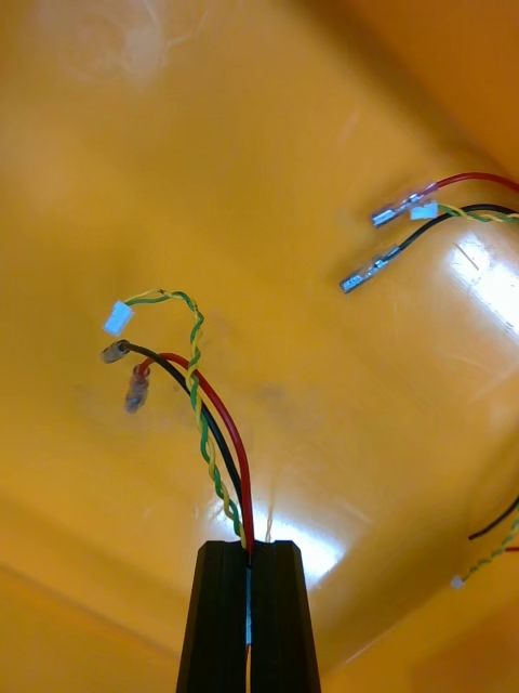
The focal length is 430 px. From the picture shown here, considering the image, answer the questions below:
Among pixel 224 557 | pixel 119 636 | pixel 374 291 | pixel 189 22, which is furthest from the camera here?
pixel 119 636

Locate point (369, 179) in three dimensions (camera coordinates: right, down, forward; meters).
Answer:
(0.039, -0.055, 0.139)

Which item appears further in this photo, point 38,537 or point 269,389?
point 38,537

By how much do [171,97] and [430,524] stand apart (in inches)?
7.91

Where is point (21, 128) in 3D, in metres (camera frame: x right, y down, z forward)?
(-0.073, -0.069, 0.134)

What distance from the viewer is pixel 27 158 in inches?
5.40

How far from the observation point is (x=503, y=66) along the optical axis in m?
0.13

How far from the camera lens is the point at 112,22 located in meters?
0.12

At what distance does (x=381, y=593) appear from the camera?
0.21 metres

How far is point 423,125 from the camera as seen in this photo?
5.25 inches

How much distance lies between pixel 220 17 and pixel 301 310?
0.305ft

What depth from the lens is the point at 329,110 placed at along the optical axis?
13.2 centimetres

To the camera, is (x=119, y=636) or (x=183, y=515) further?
(x=119, y=636)

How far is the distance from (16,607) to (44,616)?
1.4 cm

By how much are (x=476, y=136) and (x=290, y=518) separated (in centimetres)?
16.4

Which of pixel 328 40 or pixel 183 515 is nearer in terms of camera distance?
pixel 328 40

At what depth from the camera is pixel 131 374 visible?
0.544 feet

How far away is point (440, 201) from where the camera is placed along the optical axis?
14.1 cm

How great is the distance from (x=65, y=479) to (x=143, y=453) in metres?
0.04

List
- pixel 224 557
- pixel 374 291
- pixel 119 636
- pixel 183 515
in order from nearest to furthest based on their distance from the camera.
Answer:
pixel 224 557, pixel 374 291, pixel 183 515, pixel 119 636

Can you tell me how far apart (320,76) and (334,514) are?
0.561 ft

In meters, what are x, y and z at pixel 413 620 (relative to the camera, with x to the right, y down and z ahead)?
(0.082, 0.138, 0.213)

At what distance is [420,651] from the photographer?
0.665 ft
